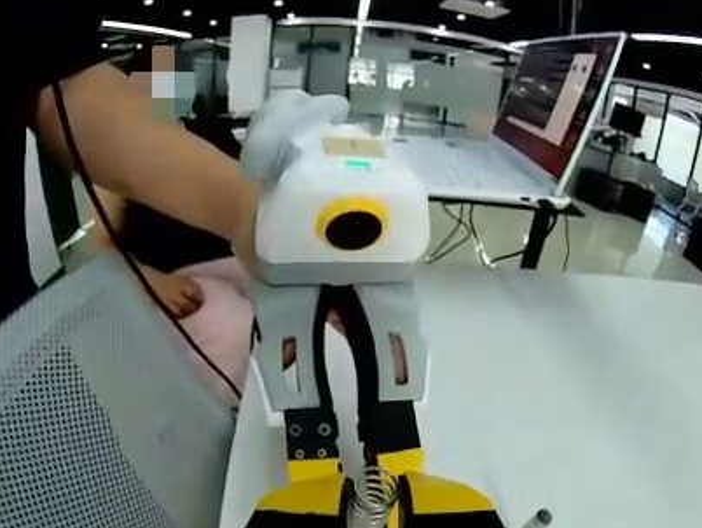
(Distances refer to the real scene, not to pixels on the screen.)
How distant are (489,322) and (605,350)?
0.165m

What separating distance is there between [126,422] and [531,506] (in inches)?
11.53

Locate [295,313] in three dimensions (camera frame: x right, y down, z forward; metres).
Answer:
(-0.025, 0.023, 0.168)

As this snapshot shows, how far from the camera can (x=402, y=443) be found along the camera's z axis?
0.476 feet

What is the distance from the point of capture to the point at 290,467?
13.4 cm

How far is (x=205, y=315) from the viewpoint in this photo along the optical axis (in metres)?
0.721

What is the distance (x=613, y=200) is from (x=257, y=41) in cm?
551.6

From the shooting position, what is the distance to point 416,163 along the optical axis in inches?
20.54

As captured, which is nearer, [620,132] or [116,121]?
[116,121]

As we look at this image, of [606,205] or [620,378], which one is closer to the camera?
[620,378]

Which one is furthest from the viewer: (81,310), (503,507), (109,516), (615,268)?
(615,268)

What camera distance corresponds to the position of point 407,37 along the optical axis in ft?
15.454

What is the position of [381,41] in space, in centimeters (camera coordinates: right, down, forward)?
(41.2, -332.0, 476.5)

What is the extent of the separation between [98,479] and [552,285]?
60.9 centimetres

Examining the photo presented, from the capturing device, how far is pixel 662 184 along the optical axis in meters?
3.851

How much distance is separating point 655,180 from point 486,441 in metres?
5.715

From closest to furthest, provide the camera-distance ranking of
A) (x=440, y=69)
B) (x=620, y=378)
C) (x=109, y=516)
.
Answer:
1. (x=109, y=516)
2. (x=620, y=378)
3. (x=440, y=69)

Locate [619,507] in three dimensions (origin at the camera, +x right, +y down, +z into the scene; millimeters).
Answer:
(224, 192, 195)

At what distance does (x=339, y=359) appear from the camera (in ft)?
1.185

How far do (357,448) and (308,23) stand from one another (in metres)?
6.013

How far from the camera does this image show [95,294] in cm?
18.9

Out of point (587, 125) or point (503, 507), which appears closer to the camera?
point (503, 507)

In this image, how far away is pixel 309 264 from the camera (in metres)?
0.158
